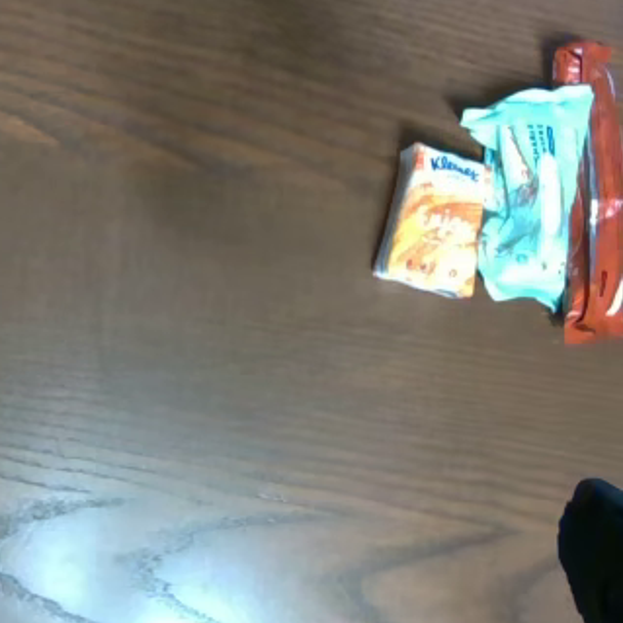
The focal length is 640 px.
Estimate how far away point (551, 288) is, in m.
0.346
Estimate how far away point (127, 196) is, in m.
0.344
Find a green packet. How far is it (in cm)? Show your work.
Pixel: (532, 129)
Endpoints: (499, 299), (530, 91)
Apparent size = sqrt((530 - 499)^2 + (299 - 91)^2) = 210 px
Physical size: about 11.4 cm
Depth = focal length * physical size / apparent size = 640 * 11.4 / 210 = 34.7 cm
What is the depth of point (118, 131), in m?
0.345
